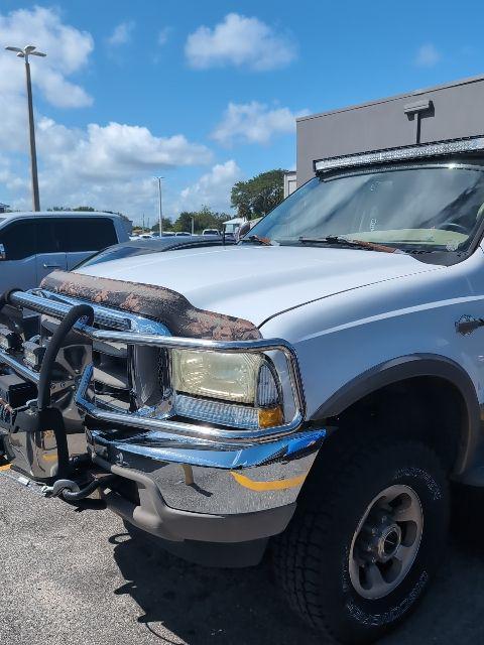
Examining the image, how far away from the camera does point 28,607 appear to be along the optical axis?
274 cm

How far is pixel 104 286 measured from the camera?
8.53 feet

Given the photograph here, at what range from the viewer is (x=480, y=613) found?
2.71 metres

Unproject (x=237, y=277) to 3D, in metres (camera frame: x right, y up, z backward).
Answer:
(-0.02, 0.19, -2.53)

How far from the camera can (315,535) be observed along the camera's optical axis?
220 cm

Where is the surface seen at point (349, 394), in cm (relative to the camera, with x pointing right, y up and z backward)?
(39, -26, -212)

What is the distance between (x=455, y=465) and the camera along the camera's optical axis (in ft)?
8.95

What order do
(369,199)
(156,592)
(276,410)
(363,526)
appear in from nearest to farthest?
(276,410)
(363,526)
(156,592)
(369,199)

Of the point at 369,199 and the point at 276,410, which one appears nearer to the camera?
the point at 276,410

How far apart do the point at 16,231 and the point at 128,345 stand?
8.12 metres

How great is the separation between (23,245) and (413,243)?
7978 millimetres

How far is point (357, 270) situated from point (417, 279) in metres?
0.26

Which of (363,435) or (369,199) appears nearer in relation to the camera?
(363,435)

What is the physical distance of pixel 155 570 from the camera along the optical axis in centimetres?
306

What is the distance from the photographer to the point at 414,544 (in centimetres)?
261

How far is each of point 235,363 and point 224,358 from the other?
1.8 inches

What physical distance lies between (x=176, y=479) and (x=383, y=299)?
105cm

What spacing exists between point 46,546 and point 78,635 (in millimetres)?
816

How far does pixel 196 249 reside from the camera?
11.9ft

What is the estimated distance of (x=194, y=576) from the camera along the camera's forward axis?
3.01 metres

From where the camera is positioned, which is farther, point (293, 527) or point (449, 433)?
point (449, 433)

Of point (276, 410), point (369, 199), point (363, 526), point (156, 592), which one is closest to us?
point (276, 410)

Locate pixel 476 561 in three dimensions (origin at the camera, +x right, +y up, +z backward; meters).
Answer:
(1.24, -1.27, -3.13)
